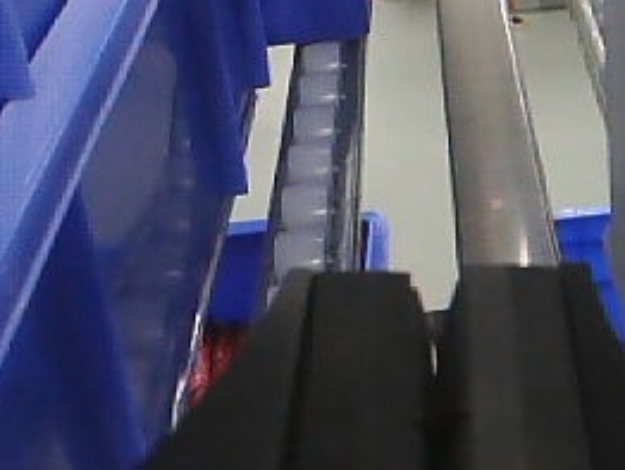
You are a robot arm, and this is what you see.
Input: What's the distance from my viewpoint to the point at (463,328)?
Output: Approximately 106 millimetres.
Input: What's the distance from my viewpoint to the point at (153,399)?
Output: Approximately 388 millimetres.
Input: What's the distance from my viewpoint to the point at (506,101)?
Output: Approximately 541 millimetres.
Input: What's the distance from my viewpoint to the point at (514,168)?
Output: Approximately 496 millimetres.
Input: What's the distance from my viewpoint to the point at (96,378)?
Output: Approximately 310 millimetres.
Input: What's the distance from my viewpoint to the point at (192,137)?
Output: Approximately 456 millimetres.
